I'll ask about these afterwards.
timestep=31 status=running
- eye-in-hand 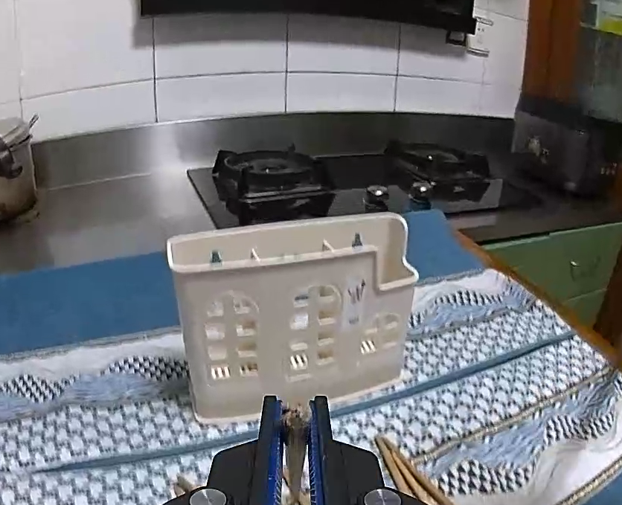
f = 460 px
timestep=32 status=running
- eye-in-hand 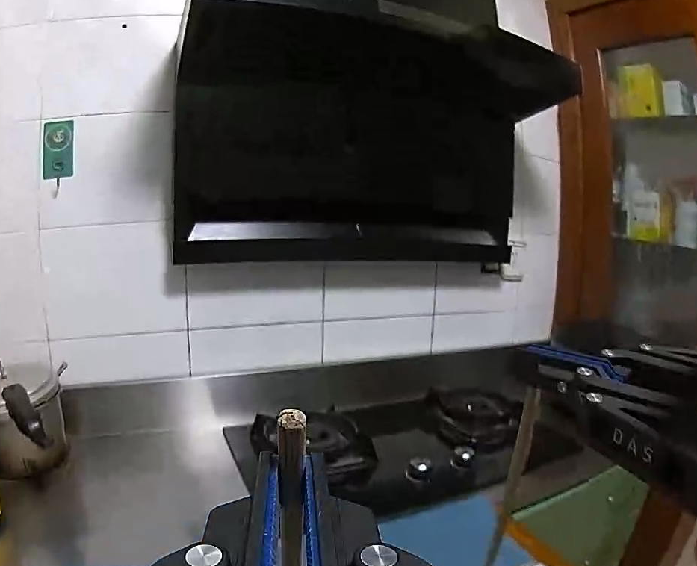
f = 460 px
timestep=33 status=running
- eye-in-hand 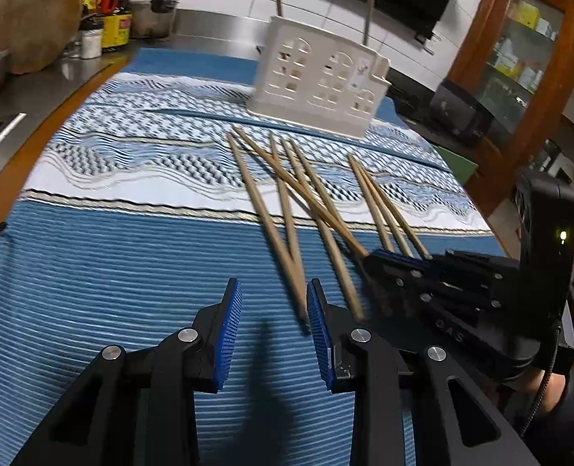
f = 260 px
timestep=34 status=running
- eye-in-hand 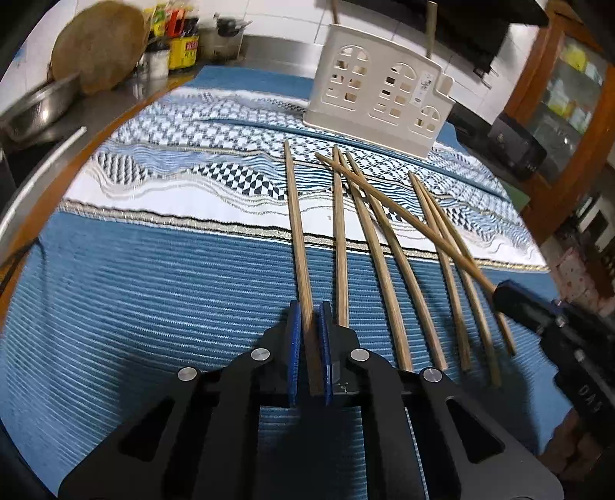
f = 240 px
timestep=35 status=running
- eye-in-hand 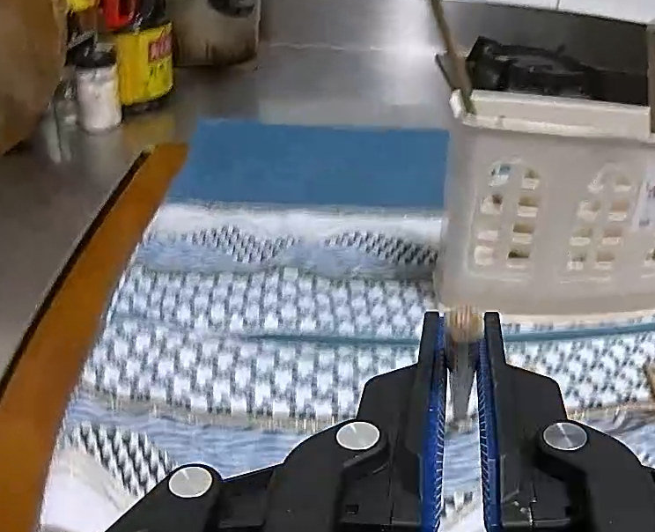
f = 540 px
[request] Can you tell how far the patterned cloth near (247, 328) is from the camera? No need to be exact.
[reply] I'd say 14 inches.
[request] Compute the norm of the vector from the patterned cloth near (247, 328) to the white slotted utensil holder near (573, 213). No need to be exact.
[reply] It's about 9 inches.
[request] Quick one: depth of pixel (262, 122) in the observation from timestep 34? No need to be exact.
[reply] Pixel (262, 122) in the observation from timestep 34 sits about 10 inches away.
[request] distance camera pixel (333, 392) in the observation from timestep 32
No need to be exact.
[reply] Roughly 45 inches.
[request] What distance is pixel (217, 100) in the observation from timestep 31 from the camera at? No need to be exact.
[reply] 42 inches from the camera.
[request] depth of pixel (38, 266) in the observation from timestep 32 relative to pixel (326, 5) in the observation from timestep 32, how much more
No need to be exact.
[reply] Pixel (38, 266) in the observation from timestep 32 is farther by 6 inches.
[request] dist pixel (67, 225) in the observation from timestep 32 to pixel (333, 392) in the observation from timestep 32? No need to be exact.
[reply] Straight line: 29 inches.
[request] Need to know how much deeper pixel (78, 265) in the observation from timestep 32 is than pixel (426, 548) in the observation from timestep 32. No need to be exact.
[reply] I'd say 12 inches.
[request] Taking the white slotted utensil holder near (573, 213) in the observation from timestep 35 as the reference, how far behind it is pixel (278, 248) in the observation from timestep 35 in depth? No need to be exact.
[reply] Approximately 5 inches.
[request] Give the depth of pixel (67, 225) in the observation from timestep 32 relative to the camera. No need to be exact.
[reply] Somewhere near 34 inches.
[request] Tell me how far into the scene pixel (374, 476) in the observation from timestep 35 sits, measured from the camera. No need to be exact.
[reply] About 3 inches.
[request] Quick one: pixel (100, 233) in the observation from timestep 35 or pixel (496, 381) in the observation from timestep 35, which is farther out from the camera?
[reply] I think pixel (100, 233) in the observation from timestep 35.
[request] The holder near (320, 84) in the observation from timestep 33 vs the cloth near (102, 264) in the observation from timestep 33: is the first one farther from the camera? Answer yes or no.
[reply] Yes.
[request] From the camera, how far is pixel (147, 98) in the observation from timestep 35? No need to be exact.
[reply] It's 29 inches away.
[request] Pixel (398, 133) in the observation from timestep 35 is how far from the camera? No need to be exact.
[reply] The camera is 24 inches from pixel (398, 133) in the observation from timestep 35.
